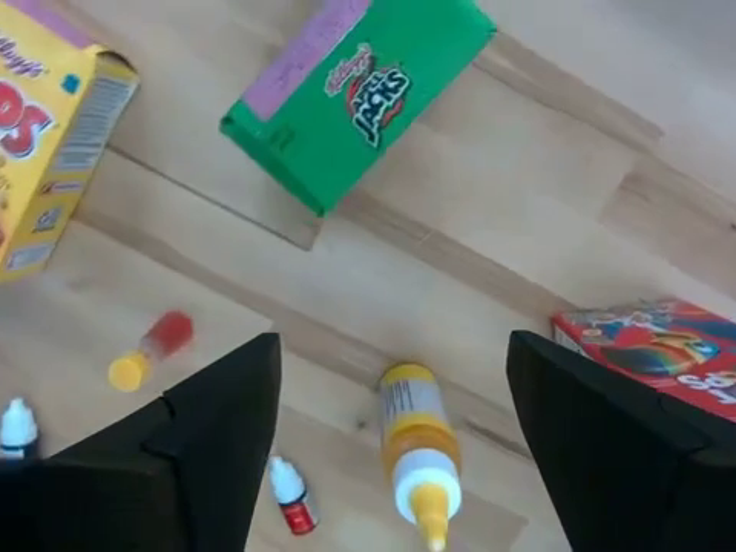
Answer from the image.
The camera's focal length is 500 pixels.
Q1. Checking: how far is the green box at column 354, row 94 from my camera right now (cm)?
A1. Around 13.7 centimeters

Q2. Not the pixel distance, the real one: how far is the yellow bottle at column 419, row 451 from the green box at column 354, row 94 (cm)?
A2. Around 14.4 centimeters

Q3. How far is the point at column 57, row 82 away from the point at column 112, row 407 (cm)?
A3. Around 18.3 centimeters

Q4. Could you estimate how far the yellow bottle at column 419, row 451 is from the camera (cm)?
A4. Around 20.8 centimeters

Q5. Tell me which of the point at column 686, row 88 and the point at column 112, row 407 is more distant from the lens.
A5. The point at column 112, row 407

Q6. Camera-to-point at column 264, row 178 range (cm)?
A6. Around 26.4 centimeters

